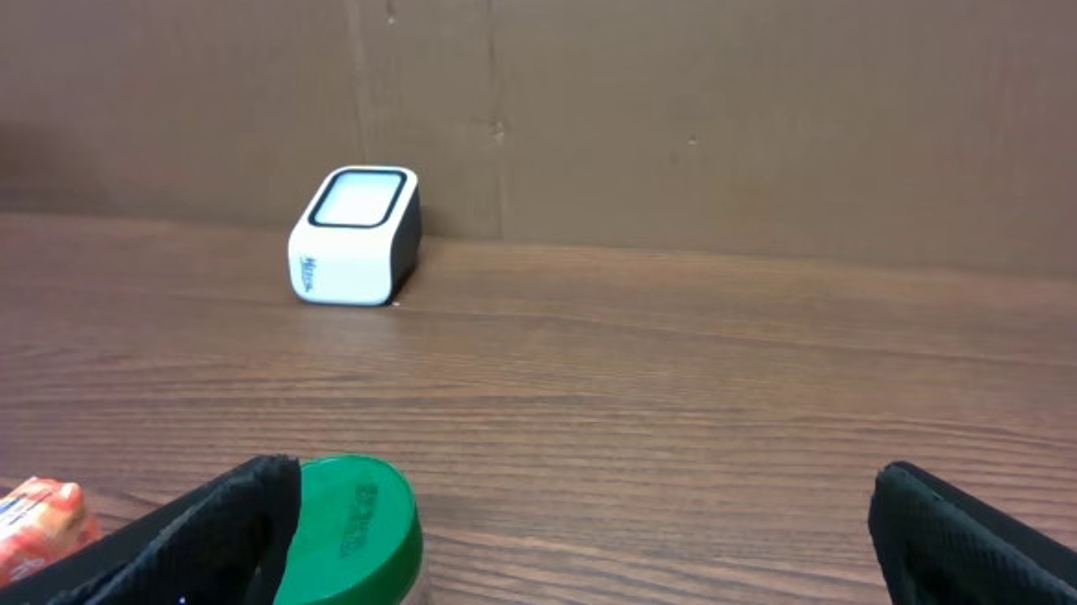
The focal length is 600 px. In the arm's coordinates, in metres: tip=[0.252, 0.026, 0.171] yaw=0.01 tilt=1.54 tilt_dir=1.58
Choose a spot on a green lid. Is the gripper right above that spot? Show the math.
Green lid: at (356, 552)
Going straight down, the gripper lands: below the image
Offset right in the image: about -0.076 m
Offset up in the image: about 0.067 m
Image right, in the arm's axes = (cos(yaw), sin(yaw)) = (cos(0.01), sin(0.01)) = (1.000, 0.010)
Image up, in the arm's axes = (-sin(yaw), cos(yaw)) = (-0.010, 1.000)
Move = offset right * image right + offset up * image up = -0.076 * (1.000, 0.010) + 0.067 * (-0.010, 1.000) = (-0.077, 0.066) m
Target = tip + move = (0.252, 0.026) + (-0.077, 0.066) = (0.175, 0.092) m
Length of the move = sqrt((-0.077)^2 + 0.066^2) = 0.101 m
Lined up (within 0.02 m)? 0.101 >= 0.02, so no
